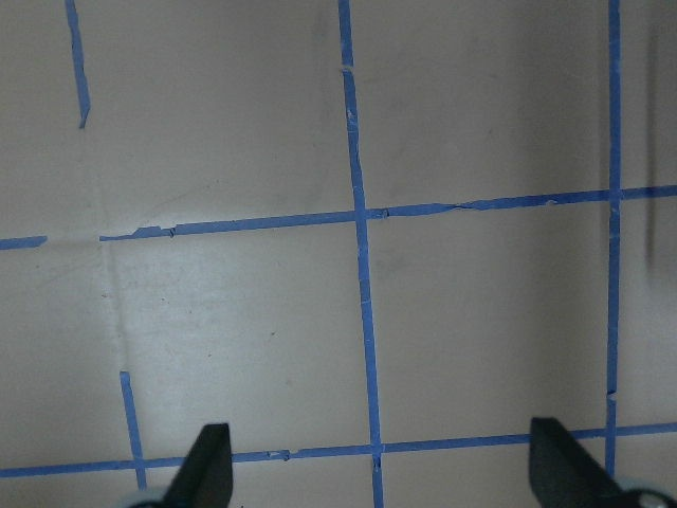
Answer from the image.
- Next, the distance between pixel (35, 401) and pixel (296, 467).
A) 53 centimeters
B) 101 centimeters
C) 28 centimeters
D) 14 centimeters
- C)
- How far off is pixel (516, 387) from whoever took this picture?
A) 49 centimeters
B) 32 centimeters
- A)
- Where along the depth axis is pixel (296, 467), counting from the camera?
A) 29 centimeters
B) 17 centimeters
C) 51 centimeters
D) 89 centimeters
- C)
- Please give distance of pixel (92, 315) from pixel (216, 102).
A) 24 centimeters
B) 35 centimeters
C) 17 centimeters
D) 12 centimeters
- A)
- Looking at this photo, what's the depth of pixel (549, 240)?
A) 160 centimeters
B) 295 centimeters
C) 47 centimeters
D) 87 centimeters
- C)
